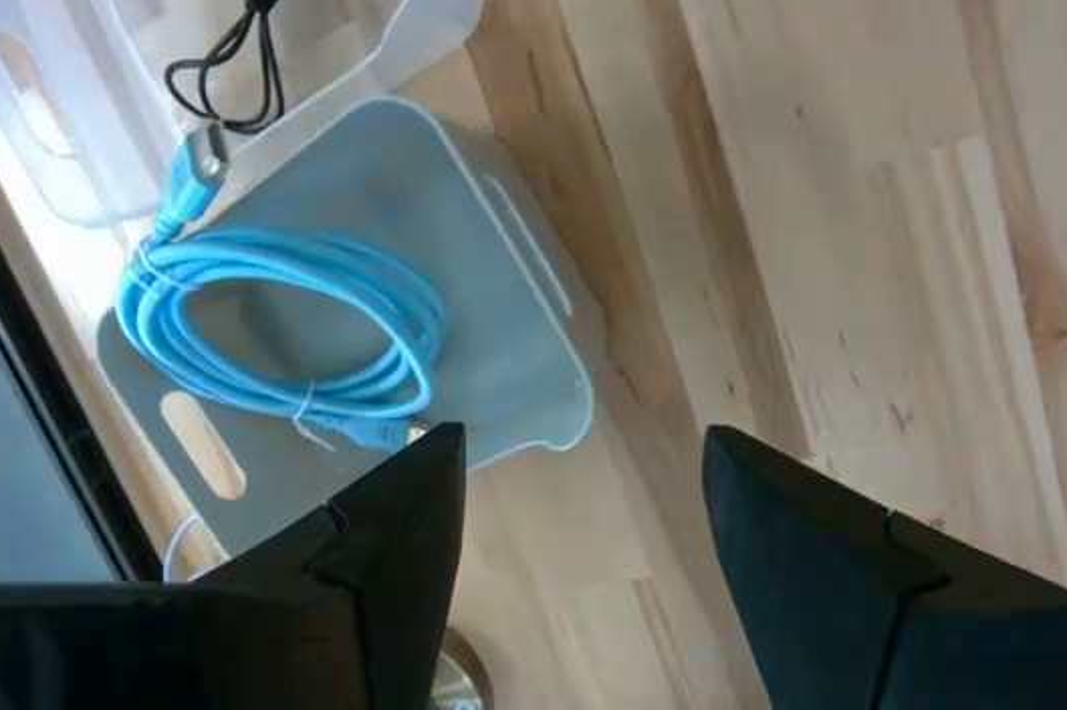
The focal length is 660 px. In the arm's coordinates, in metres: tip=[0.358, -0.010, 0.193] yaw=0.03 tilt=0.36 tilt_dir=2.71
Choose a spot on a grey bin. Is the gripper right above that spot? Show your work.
Grey bin: at (485, 287)
Spot straight below the gripper: (695, 317)
Gap right in the image ≈ -0.097 m
Gap up in the image ≈ 0.012 m
Image right, in the arm's axes = (cos(yaw), sin(yaw)) = (cos(0.03), sin(0.03)) = (1.000, 0.030)
Image up, in the arm's axes = (-sin(yaw), cos(yaw)) = (-0.030, 1.000)
Move = gap right × image right + gap up × image up = -0.097 × (1.000, 0.030) + 0.012 × (-0.030, 1.000) = (-0.097, 0.009) m
Goal = tip + move = (0.358, -0.010) + (-0.097, 0.009) = (0.261, -0.001) m
Distance to move = √((-0.097)² + 0.009²) = 0.097 m
Lined up (within 0.02 m)? 0.097 ≥ 0.02, so no
